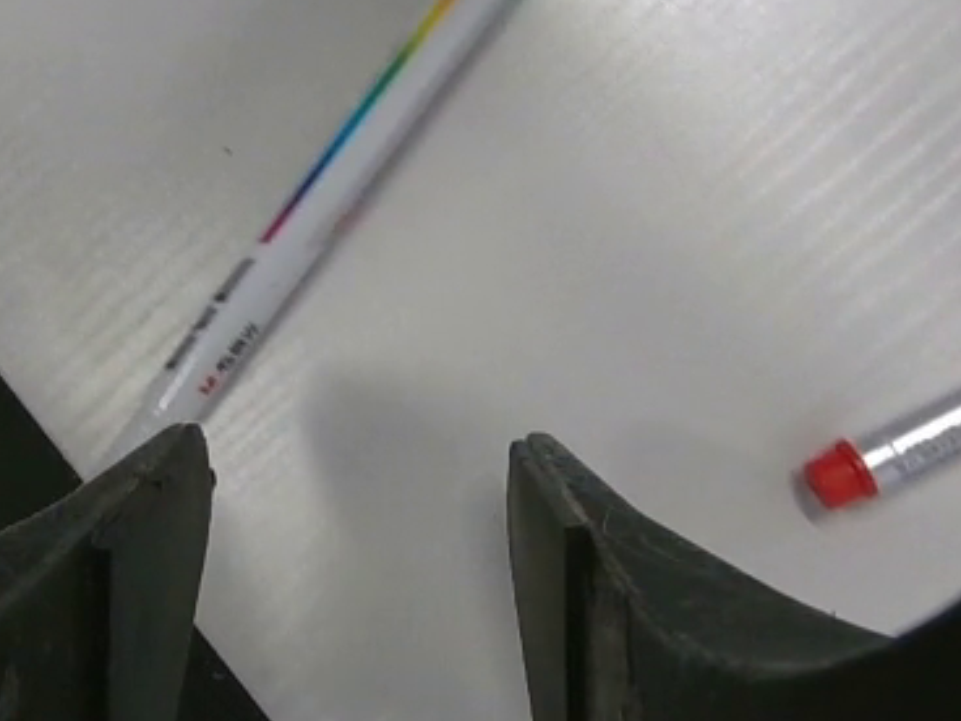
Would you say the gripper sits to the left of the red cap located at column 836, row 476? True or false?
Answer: true
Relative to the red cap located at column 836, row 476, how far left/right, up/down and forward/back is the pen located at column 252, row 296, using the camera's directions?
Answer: left by 3.7 in, up by 1.1 in and forward by 0.4 in
